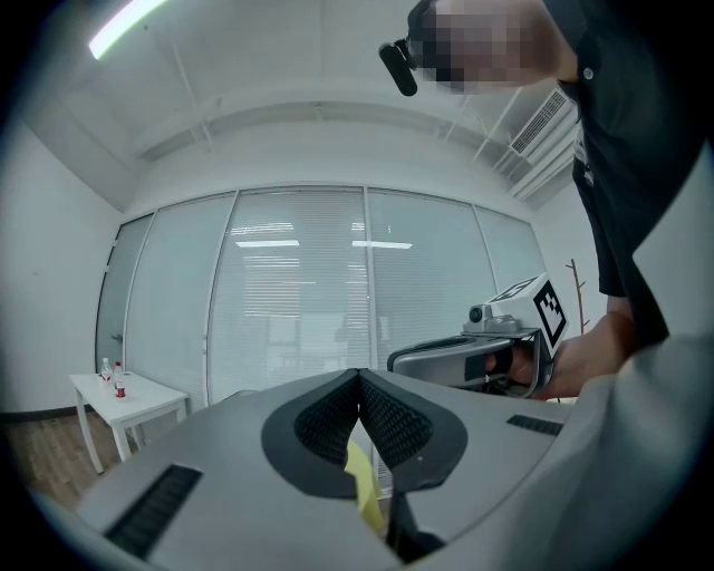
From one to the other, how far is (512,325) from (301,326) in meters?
0.990

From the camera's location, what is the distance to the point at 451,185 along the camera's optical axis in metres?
1.443

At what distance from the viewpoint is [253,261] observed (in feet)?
3.402

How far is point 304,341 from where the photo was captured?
0.946 m

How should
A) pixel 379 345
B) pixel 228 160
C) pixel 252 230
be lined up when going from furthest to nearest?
1. pixel 228 160
2. pixel 252 230
3. pixel 379 345

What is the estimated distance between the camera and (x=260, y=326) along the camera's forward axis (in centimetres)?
93.9

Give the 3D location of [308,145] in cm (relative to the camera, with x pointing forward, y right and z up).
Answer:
(136.8, -50.1, 143.2)

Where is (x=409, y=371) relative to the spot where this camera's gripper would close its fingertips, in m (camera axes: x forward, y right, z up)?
(0.024, 0.037, -0.021)

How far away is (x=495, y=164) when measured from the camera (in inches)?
65.67

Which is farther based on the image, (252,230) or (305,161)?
(305,161)

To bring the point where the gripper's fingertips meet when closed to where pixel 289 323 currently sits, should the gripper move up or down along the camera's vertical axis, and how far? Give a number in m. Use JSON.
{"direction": "down", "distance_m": 0.171}

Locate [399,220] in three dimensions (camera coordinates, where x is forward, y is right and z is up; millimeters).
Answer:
(1245, 327, 523)

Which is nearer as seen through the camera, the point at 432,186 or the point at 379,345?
the point at 379,345

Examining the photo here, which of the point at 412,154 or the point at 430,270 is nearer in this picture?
the point at 430,270

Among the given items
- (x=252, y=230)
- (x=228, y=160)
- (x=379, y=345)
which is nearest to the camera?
(x=379, y=345)

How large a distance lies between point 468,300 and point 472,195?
46.70 inches

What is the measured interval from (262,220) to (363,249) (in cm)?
79.3

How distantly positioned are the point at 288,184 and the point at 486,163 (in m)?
2.639

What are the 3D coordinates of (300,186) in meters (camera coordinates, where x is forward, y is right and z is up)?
(1.224, -0.472, 0.825)

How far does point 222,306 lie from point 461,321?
1.648 metres

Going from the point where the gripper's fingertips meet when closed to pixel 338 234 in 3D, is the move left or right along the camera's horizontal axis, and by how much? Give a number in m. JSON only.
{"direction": "left", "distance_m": 0.146}

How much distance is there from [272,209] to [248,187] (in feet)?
1.181

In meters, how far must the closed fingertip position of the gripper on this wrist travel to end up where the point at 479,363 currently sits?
0.104

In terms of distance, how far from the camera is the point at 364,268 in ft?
3.624

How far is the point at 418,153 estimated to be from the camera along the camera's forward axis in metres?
1.518

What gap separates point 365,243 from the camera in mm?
1152

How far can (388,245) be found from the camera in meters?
1.168
